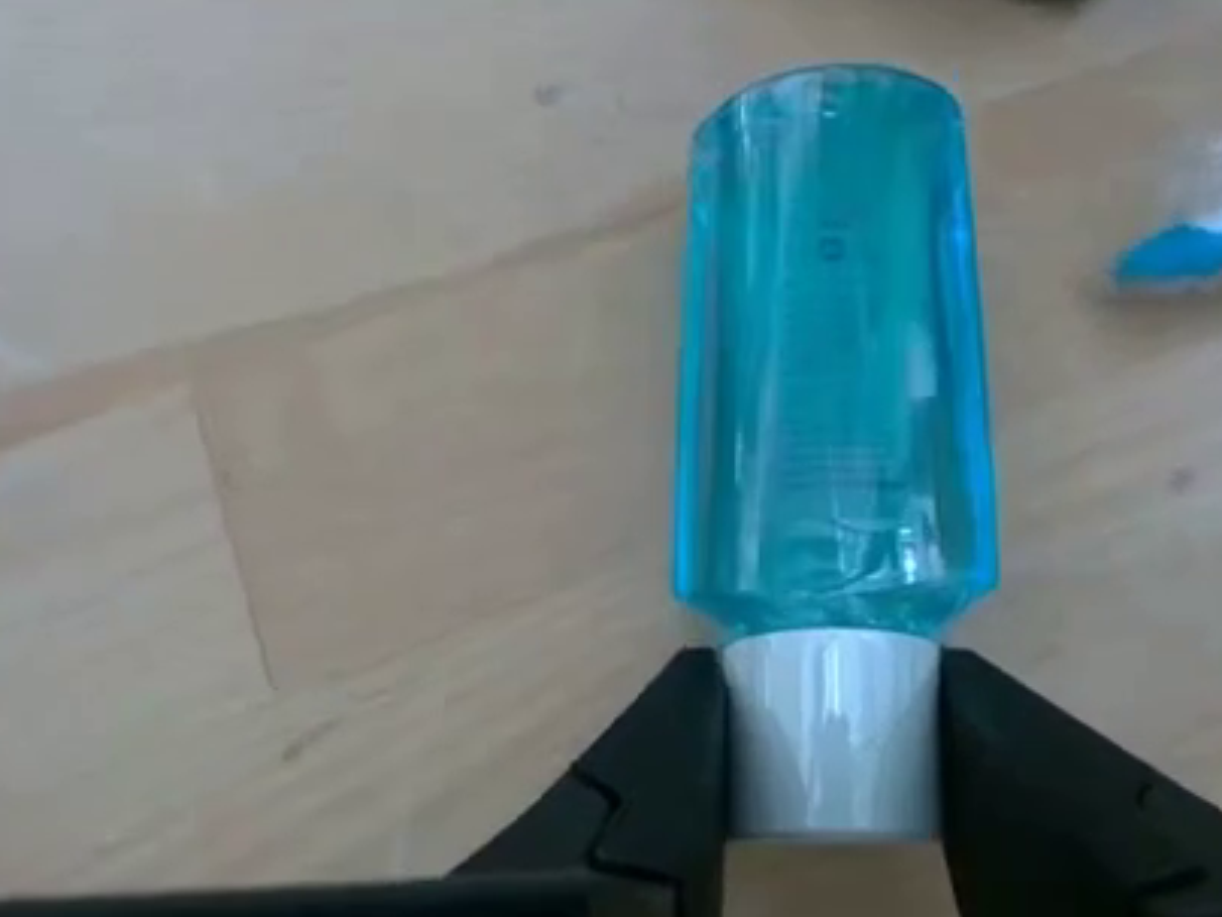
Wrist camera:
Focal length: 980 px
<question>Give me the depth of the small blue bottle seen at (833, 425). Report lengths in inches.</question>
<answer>The small blue bottle seen at (833, 425) sits about 4.1 inches away.</answer>
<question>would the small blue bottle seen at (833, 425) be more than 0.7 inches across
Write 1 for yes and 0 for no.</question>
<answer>1</answer>
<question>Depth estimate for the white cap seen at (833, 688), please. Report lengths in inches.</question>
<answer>Looks like 3.7 inches.</answer>
